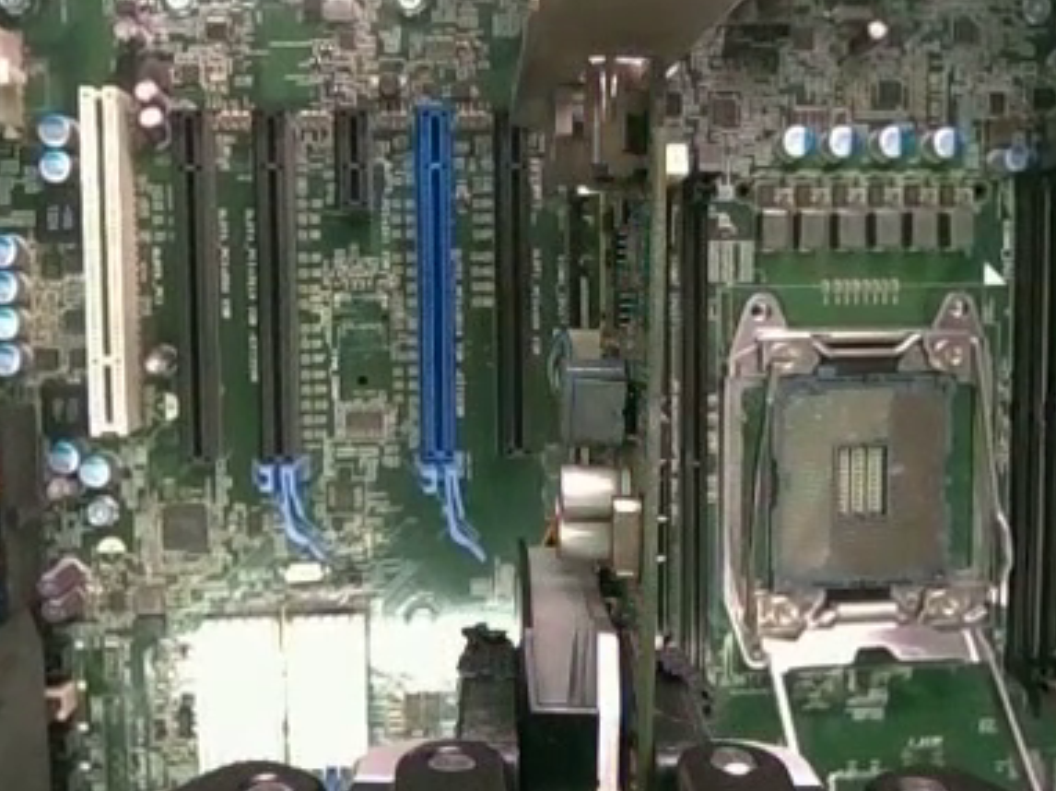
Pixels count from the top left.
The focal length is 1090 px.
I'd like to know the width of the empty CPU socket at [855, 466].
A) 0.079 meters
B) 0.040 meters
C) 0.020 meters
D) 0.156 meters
A)
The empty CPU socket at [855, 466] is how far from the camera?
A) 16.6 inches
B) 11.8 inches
B)
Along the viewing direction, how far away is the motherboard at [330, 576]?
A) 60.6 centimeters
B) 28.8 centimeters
B)
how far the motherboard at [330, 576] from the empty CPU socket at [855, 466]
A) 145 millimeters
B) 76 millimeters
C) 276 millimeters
A)
